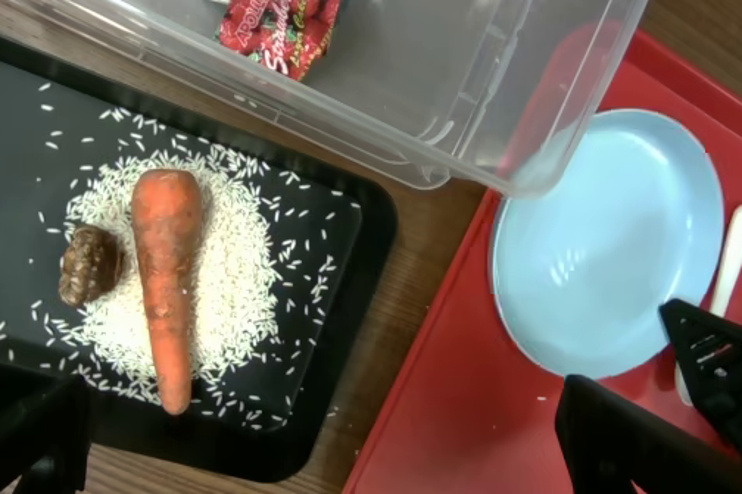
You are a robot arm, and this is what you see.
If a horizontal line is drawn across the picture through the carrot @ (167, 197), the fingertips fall below it.
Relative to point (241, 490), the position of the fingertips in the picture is higher.
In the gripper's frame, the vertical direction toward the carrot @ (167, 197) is down.
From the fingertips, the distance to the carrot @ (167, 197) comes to 18.0 cm.
